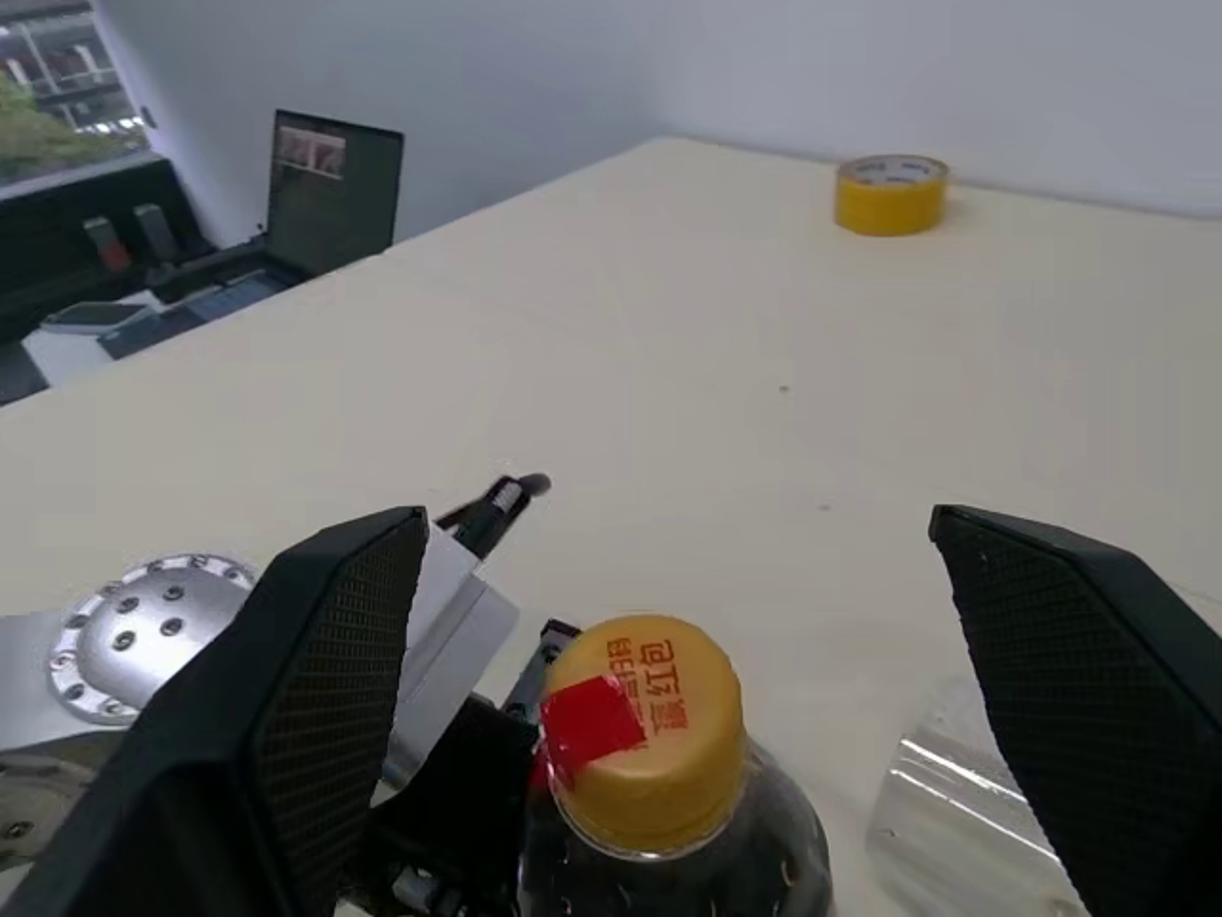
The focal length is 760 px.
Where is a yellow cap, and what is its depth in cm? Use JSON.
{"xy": [655, 797], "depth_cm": 10.3}
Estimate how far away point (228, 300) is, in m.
0.97
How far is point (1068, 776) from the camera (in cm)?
7.5
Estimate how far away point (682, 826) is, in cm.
10.7
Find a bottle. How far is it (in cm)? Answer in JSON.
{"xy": [684, 822], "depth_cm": 10.7}
